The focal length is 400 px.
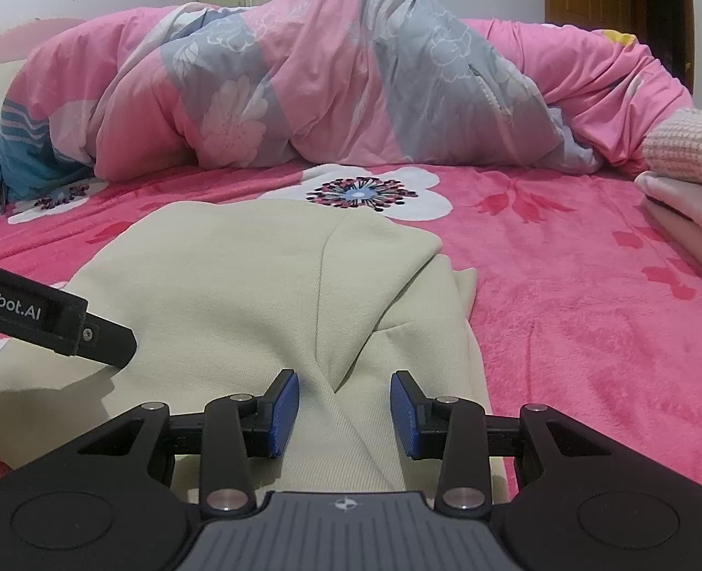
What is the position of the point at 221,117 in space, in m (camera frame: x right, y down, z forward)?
(-0.180, -0.236, 0.517)

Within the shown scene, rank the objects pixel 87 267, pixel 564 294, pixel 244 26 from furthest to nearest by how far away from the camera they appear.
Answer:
pixel 244 26
pixel 564 294
pixel 87 267

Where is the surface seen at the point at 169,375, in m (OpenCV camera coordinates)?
(-0.068, 0.034, 0.140)

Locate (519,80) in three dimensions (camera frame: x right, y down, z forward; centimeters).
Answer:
(23.7, -28.7, 48.5)

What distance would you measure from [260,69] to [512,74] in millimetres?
352

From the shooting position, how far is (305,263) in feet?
0.716

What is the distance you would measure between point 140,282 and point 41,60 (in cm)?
58.1

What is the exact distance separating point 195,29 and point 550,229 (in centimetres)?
57.5

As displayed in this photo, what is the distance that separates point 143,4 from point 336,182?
1835mm

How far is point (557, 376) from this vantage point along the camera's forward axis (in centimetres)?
19.4

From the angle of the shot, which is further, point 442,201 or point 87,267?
point 442,201

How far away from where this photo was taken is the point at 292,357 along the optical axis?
0.163 metres

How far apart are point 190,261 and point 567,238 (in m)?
0.347

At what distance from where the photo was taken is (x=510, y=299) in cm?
26.9

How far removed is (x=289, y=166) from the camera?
23.57 inches

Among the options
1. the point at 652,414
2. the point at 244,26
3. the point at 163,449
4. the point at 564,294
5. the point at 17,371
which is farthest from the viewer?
the point at 244,26

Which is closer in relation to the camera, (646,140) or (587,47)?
(646,140)

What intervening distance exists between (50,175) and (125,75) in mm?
283

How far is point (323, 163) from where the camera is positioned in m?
0.604

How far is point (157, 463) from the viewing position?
0.227ft

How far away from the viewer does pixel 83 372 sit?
137mm

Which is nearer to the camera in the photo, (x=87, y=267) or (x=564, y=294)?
(x=87, y=267)

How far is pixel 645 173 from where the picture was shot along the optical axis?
16.42 inches
